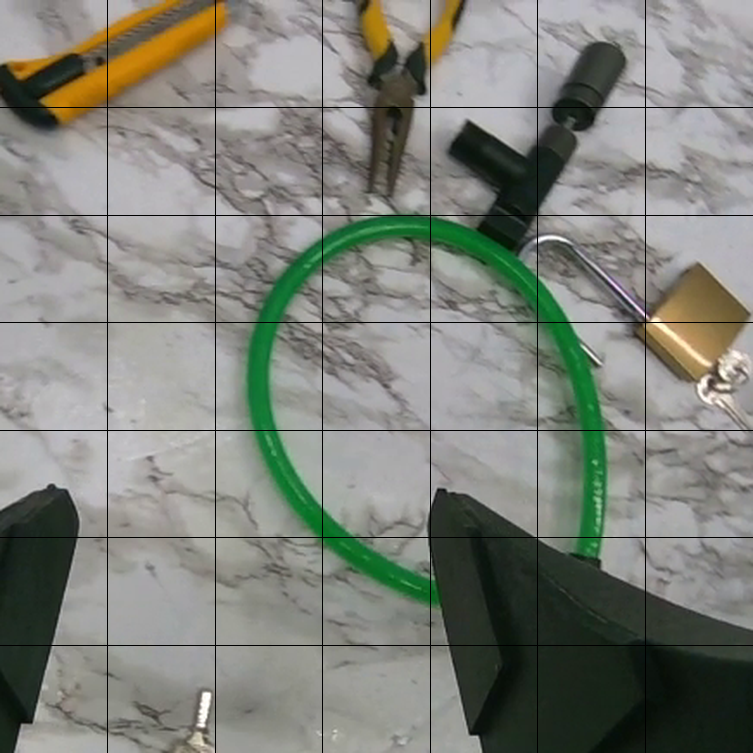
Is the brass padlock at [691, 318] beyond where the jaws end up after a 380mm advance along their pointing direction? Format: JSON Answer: {"answer": false}
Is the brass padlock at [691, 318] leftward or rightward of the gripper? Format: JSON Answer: {"answer": "right"}
